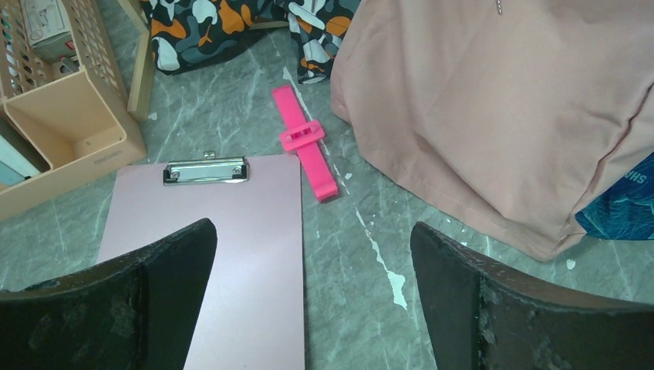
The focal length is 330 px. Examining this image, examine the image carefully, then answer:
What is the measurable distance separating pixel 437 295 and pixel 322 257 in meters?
0.24

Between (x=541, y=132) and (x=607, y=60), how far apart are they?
2.70 inches

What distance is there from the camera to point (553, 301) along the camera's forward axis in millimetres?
61

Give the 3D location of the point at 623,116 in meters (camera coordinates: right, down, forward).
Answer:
(0.203, -0.048, 0.224)

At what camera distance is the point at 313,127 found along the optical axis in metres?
0.38

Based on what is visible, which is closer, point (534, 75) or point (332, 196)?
point (534, 75)

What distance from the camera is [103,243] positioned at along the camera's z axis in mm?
358

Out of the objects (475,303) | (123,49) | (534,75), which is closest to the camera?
(475,303)

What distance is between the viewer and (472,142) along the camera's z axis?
31.7cm

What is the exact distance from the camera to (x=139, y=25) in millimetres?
427

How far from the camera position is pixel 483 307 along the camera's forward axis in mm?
81

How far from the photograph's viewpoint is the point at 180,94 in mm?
431

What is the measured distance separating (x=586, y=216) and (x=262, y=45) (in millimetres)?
437

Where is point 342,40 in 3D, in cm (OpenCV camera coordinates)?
(1.8, -16.1, 36.5)

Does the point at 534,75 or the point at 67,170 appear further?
the point at 67,170

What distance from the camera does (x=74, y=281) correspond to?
0.08 meters

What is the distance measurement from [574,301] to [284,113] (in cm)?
37.3
